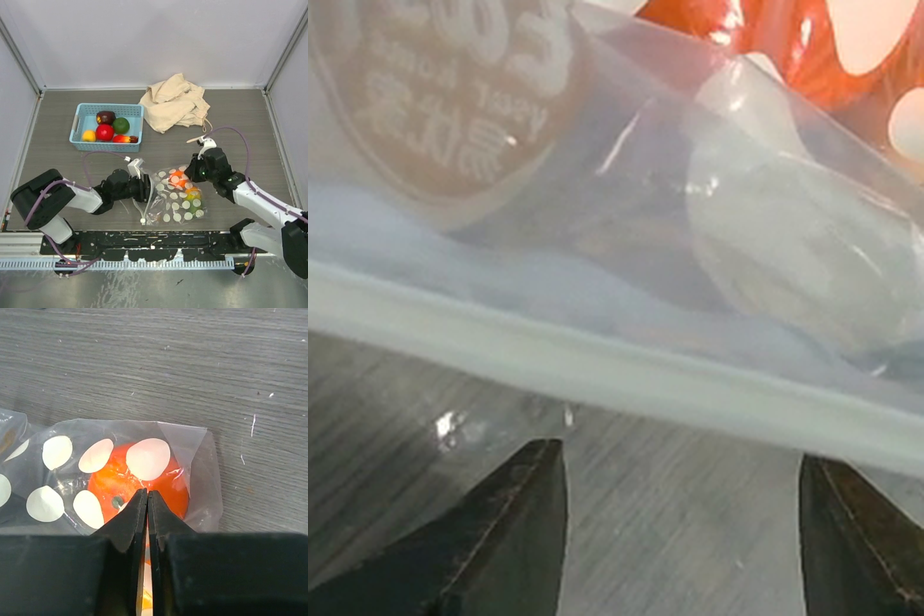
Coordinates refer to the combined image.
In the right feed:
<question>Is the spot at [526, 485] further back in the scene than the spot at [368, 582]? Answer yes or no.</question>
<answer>yes</answer>
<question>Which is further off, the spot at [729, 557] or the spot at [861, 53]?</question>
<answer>the spot at [729, 557]</answer>
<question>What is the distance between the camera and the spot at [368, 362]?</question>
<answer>14.9 cm</answer>
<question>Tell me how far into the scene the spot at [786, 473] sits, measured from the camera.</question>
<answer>22.1 cm</answer>
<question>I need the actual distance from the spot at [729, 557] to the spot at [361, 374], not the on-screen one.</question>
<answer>9.8 cm</answer>
